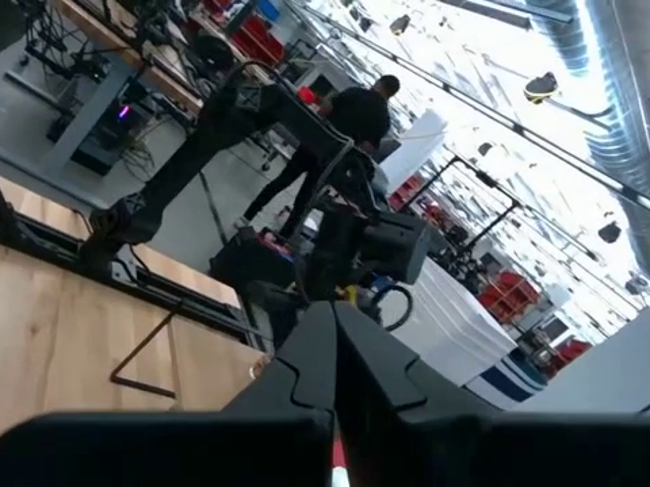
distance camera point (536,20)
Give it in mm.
Approx. 3095 mm.

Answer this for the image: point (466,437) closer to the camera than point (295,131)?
Yes.

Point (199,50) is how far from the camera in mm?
Approx. 4027 mm.

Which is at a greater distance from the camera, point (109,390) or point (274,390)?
Point (109,390).

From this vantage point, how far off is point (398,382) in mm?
Approx. 65 mm.

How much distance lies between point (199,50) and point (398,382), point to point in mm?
Approx. 4529 mm.

